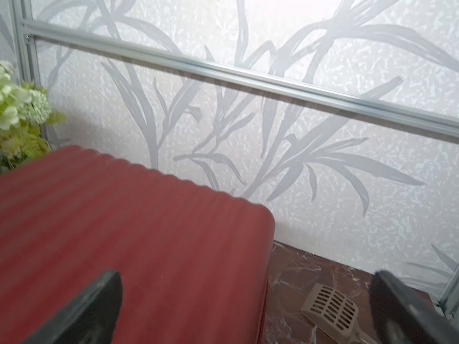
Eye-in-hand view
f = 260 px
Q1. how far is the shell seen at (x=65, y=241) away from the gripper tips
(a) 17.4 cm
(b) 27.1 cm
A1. (b)

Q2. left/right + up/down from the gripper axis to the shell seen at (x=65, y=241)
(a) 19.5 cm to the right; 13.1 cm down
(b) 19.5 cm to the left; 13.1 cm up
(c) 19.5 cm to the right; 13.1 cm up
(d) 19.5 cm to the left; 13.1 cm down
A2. (d)

